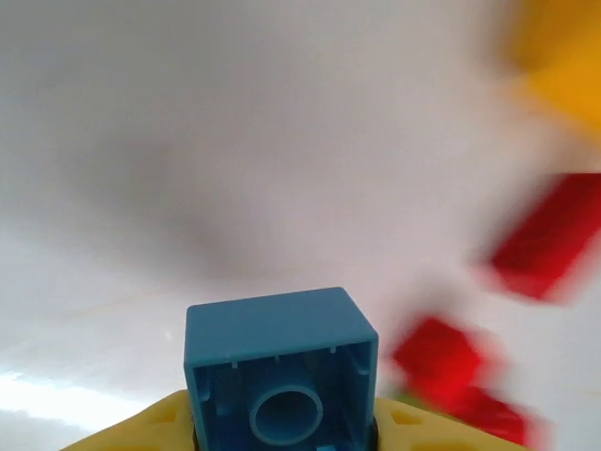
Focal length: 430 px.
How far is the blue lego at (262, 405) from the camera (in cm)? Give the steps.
True span ~ 3.0 cm
Endpoints: (192, 405), (372, 405)
Span in the image = 372 - 192 = 180 px
Depth = focal length * true span / span in the image = 430 * 3.0 / 180 = 7.2 cm
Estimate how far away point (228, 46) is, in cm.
14.4
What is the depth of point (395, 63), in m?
0.167
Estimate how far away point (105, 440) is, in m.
0.071
